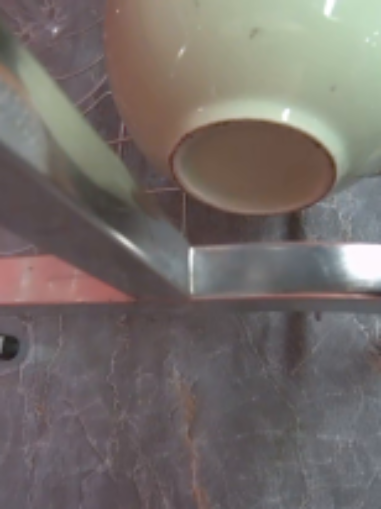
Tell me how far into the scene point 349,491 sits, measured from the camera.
19.1 cm
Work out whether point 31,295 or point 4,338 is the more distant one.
Point 4,338
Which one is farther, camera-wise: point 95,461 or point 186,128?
Point 95,461
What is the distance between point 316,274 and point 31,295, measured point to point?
6.1 cm
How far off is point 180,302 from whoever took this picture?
8.7 cm
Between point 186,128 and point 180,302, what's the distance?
6.1 cm
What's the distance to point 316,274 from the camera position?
8.2 cm
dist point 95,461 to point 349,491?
12.6 cm
